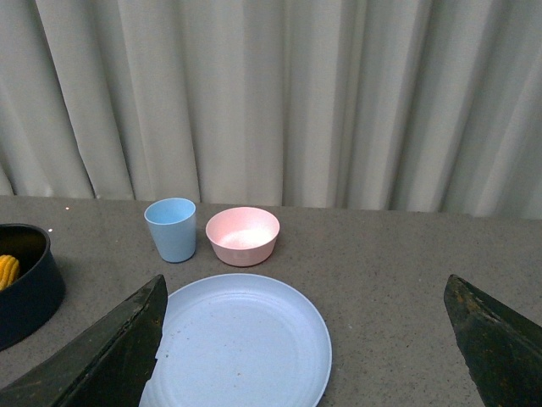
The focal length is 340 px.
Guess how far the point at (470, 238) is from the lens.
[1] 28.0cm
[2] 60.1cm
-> 2
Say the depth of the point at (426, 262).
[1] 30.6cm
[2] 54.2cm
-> 2
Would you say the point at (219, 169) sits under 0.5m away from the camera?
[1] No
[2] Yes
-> 1
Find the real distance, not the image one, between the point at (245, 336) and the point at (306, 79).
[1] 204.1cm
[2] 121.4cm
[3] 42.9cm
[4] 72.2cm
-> 3
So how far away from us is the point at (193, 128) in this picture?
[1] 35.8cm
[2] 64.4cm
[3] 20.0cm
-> 2
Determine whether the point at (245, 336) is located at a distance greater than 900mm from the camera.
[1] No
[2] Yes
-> 1
